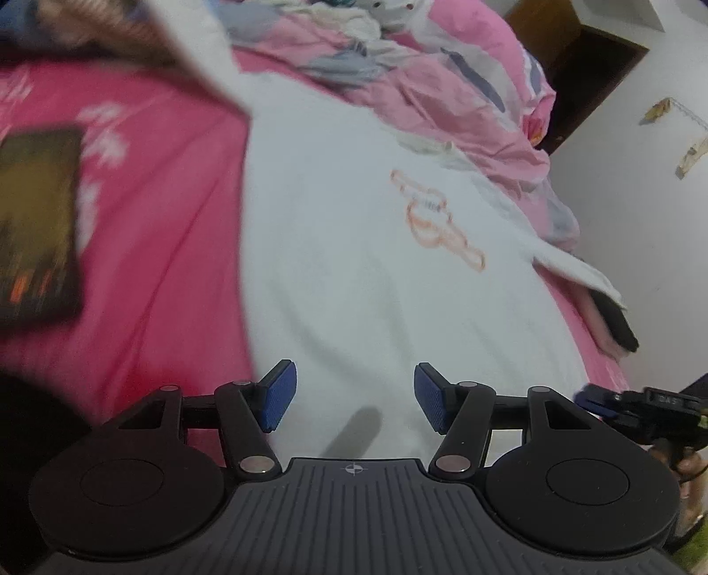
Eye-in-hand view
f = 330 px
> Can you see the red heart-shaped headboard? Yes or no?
No
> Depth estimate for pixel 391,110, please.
57.0 cm
